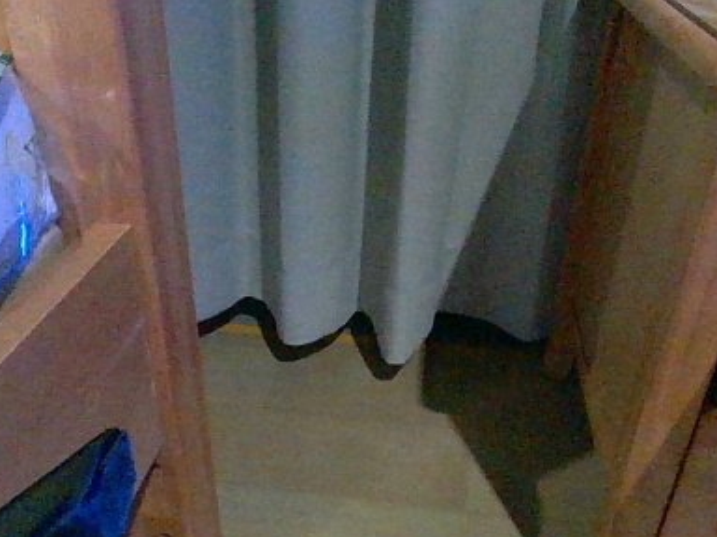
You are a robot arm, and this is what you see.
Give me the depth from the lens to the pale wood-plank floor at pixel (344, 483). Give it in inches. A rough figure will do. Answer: 31 in
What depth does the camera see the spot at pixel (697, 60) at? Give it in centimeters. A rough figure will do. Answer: 41 cm
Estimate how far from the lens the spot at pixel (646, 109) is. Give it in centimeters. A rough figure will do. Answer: 57 cm
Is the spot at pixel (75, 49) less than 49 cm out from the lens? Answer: yes
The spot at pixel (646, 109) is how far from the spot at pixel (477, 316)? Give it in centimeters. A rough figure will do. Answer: 45 cm
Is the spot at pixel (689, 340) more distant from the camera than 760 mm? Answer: no
